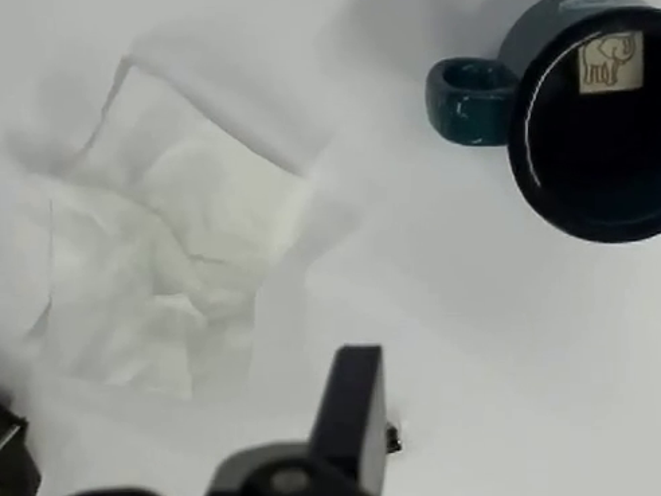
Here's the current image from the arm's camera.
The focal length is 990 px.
How far is the point at (202, 34) from me, looking through this camera (centimeters)? Roughly is fine.
49

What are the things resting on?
A plain white surface

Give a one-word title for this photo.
Mug

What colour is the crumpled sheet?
The crumpled sheet is white.

Find the distance between the dark mug located at (633, 124) and the point at (422, 190). In centimeters, please. Roughly is fine.
12

What is the distance between the point at (202, 34) and the paper towel located at (161, 245), measured point to point (centimeters)? Roughly is fine.
12

